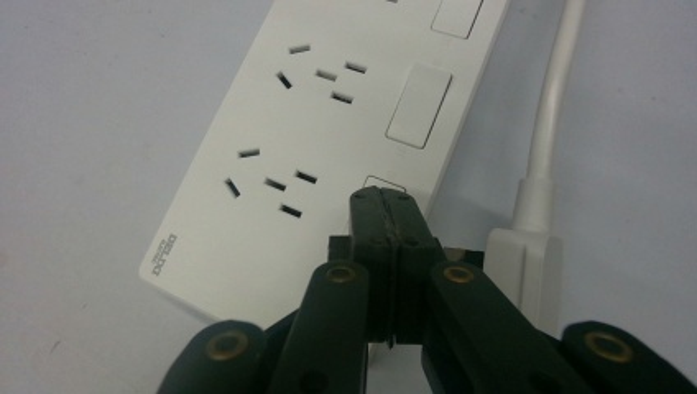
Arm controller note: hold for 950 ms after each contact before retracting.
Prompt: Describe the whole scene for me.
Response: A white power strip with several slotted outlets and rectangular switches lies at an angle on a pale surface. A white cord with a thick molded end runs down the right side. A dark gripper with brass-coloured pivots reaches in from the bottom, its jaws together over the strip's lower right.

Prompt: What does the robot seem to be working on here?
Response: Probably pressing a power strip switch

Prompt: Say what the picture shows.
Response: A dark gripper is held over a white multi-outlet power strip on a light surface, with a white cable to the right.

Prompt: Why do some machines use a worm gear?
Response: It gives a large speed reduction and more torque in a compact space.

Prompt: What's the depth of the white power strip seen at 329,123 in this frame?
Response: 12.7 centimetres.

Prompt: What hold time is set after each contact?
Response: 950 ms

